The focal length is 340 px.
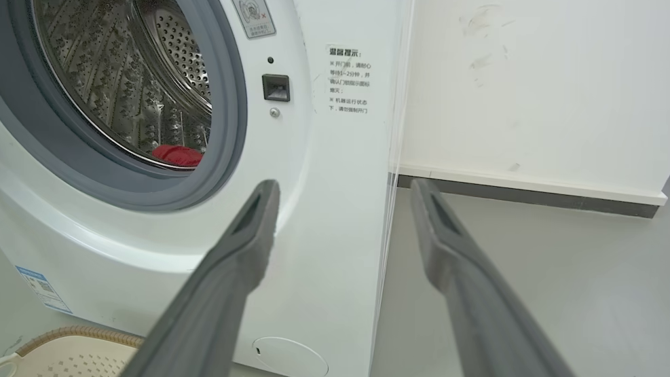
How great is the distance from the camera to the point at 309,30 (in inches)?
8.89

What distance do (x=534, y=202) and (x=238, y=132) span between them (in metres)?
0.869

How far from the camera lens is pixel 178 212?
401 millimetres

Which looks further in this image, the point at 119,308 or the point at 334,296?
the point at 119,308

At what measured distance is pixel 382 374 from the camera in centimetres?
55.8

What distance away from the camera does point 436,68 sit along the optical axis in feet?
2.584

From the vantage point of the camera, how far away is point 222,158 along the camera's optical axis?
1.088 ft

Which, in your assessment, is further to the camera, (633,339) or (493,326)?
(633,339)

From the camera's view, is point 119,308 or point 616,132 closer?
point 119,308

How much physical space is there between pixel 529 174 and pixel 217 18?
86.0 centimetres

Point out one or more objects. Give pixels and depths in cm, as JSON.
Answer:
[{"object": "wall", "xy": [553, 32], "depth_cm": 68.0}]

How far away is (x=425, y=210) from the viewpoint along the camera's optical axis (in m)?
0.097

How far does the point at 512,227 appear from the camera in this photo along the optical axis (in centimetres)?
83.8

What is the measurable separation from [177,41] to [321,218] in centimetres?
59.2

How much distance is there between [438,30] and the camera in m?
0.739

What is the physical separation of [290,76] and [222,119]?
0.081 metres

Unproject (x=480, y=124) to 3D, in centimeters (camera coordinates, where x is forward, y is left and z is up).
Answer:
(83.1, -36.6, 16.2)

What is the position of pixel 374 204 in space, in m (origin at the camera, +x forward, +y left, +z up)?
(0.298, -0.035, -0.014)
